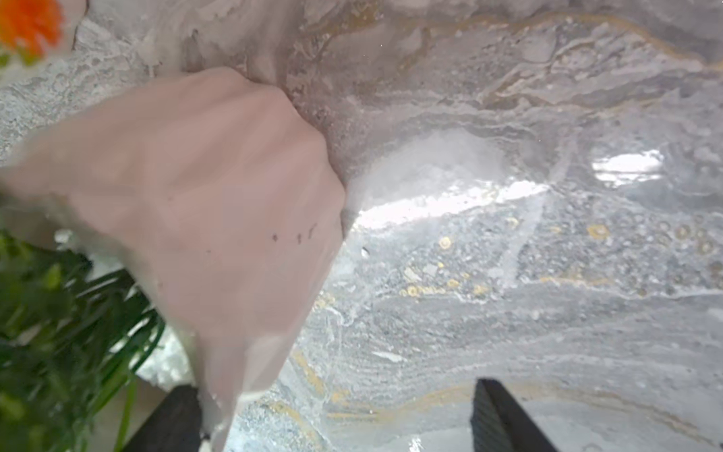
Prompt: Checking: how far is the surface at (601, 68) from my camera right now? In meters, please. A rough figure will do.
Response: 0.12 meters

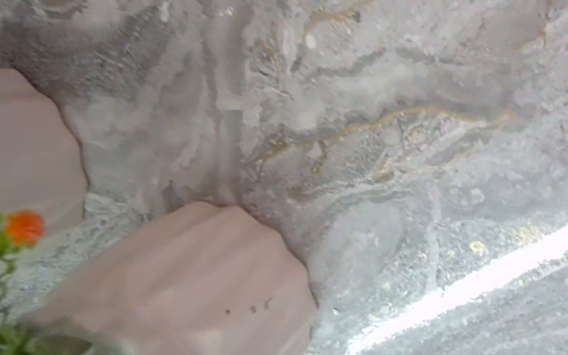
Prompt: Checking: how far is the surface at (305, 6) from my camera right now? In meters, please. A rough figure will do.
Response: 0.19 meters

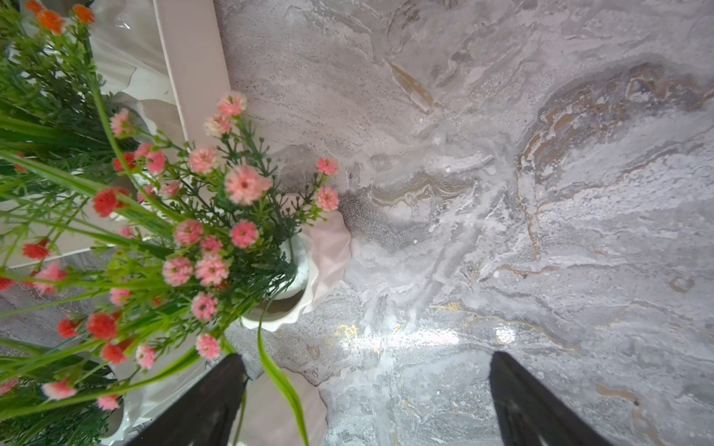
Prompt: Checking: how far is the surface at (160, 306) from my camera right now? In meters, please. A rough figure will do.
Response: 0.12 meters

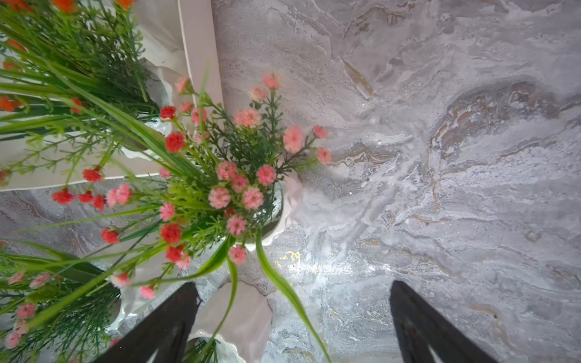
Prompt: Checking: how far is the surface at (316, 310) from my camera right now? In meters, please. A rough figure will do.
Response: 0.27 meters

